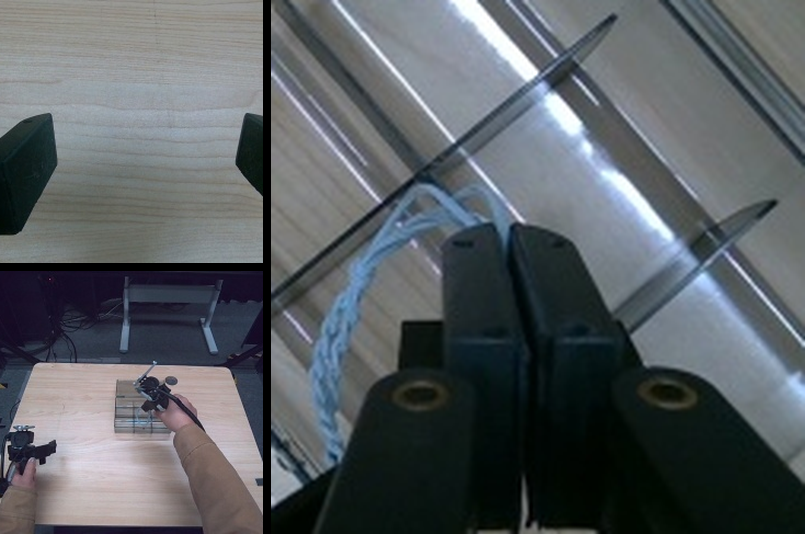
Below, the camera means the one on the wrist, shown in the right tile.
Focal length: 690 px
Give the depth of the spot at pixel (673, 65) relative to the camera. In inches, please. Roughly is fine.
It's about 8 inches away.
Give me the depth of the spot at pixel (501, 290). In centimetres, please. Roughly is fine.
I'd estimate 9 centimetres.
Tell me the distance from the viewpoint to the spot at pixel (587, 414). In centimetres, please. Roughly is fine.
The camera is 8 centimetres from the spot at pixel (587, 414).
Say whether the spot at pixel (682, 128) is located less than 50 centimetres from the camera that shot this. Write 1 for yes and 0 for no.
1
